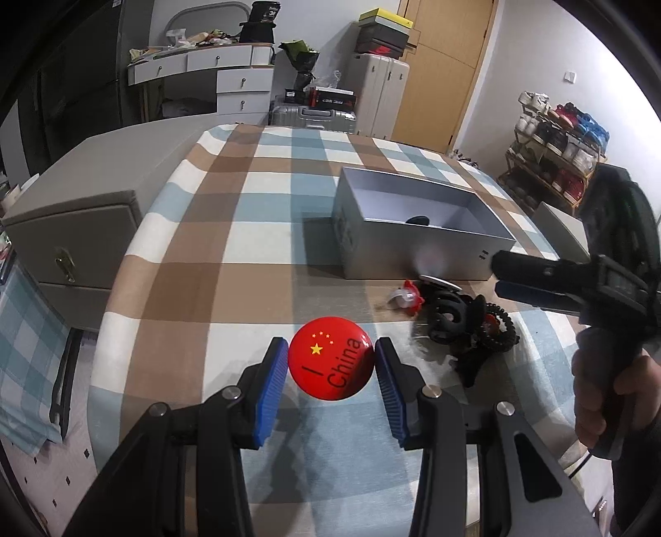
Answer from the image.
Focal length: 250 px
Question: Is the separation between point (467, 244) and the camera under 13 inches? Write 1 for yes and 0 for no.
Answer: 1

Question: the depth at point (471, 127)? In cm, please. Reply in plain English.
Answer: Point (471, 127) lies at roughly 185.7 centimeters from the camera.

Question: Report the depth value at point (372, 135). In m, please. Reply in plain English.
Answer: From the viewpoint of this photo, point (372, 135) is 1.493 meters away.

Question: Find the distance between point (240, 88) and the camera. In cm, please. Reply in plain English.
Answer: From the viewpoint of this photo, point (240, 88) is 111.6 centimeters away.

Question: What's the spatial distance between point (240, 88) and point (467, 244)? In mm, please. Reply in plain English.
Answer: Measured point to point, point (240, 88) and point (467, 244) are 1589 millimeters apart.

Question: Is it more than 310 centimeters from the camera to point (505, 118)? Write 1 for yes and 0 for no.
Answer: 0

